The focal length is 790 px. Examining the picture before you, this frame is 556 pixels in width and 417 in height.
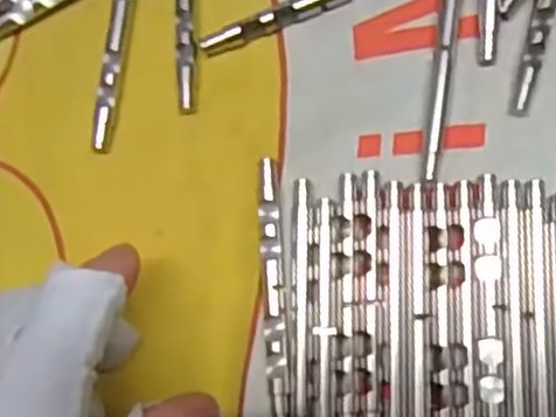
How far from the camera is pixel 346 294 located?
20.3cm

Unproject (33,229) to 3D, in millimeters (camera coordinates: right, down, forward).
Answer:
(-68, 6, 218)

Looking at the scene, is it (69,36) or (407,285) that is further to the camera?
(69,36)

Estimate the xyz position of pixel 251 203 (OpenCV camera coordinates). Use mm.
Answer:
(-7, -1, 211)

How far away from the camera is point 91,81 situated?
0.224 metres

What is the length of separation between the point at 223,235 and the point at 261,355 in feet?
0.109

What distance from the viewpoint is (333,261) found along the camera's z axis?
205mm

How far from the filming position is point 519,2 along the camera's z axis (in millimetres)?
212

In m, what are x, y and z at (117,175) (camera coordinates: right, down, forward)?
(-0.044, -0.009, 0.219)

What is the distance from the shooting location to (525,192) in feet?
0.665

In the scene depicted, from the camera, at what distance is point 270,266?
20.6cm

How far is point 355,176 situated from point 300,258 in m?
0.026

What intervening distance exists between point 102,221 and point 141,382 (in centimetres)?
4.5

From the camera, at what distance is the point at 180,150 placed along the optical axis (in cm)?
21.7

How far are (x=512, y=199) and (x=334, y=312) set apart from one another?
0.054 m

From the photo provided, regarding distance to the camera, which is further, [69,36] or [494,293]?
[69,36]

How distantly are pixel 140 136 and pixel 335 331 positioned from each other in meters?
0.076

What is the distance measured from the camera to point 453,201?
20.4cm

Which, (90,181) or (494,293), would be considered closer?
(494,293)

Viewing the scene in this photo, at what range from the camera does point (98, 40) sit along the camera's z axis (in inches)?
8.84

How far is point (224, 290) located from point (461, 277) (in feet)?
0.200
